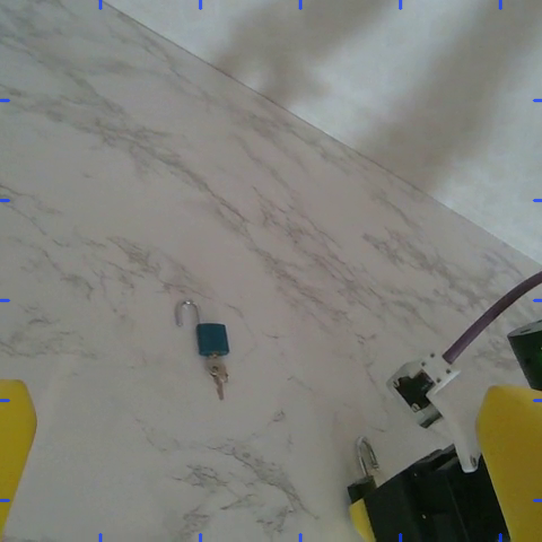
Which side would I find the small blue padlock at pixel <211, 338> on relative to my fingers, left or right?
Left
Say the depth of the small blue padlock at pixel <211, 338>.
0.355 metres
